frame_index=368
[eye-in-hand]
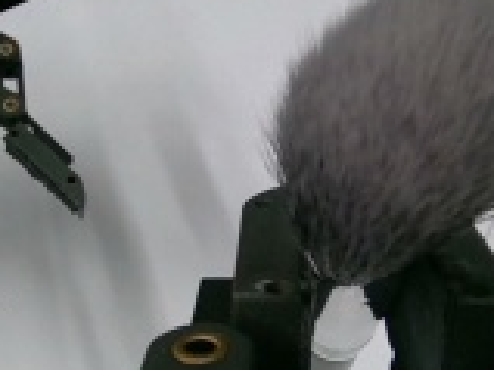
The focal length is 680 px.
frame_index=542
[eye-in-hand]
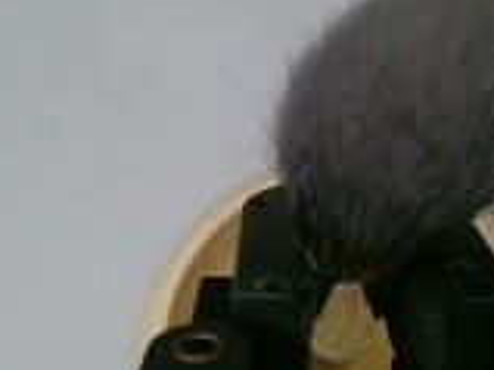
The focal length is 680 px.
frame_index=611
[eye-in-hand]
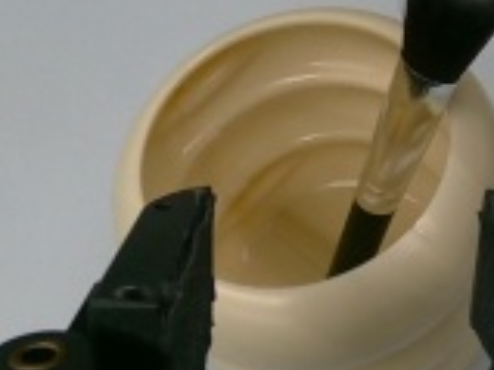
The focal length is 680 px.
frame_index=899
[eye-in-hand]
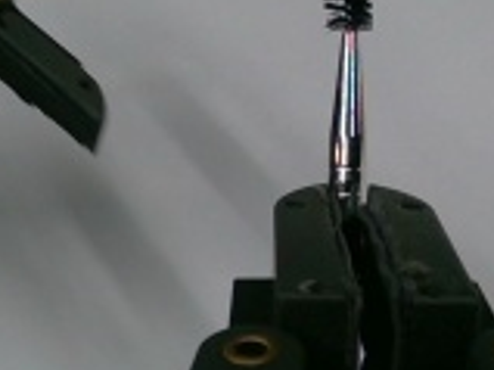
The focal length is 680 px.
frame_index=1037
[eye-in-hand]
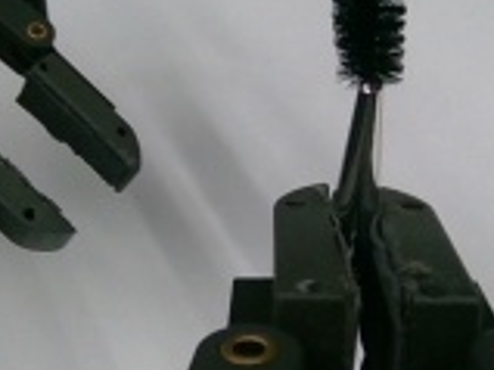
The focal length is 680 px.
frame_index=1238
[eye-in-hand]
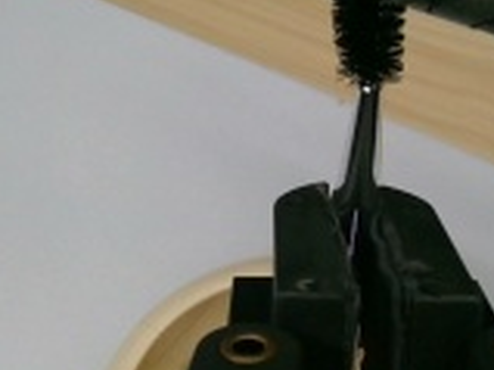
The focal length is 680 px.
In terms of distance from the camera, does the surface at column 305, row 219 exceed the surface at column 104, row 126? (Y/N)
N.
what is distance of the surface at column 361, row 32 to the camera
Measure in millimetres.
93 mm.
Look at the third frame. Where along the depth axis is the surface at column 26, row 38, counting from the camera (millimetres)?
369 mm.
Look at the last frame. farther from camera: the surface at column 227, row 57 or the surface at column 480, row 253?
The surface at column 227, row 57.
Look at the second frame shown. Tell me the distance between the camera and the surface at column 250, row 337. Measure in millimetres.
73 mm.
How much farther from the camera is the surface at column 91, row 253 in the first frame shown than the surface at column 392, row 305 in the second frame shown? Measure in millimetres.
272 mm.
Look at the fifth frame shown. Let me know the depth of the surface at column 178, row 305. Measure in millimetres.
274 mm.
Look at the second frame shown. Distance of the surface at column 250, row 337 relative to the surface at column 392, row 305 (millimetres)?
28 mm.
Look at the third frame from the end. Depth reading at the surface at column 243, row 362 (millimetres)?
68 mm.
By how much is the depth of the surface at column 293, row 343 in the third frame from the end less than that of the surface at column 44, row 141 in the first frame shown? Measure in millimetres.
188 mm.
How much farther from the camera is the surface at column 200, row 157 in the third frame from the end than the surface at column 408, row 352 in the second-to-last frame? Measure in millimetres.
243 mm.
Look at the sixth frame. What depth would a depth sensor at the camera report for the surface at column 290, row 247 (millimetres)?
87 mm.
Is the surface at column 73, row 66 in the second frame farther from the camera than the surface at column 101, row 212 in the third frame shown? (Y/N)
Y.
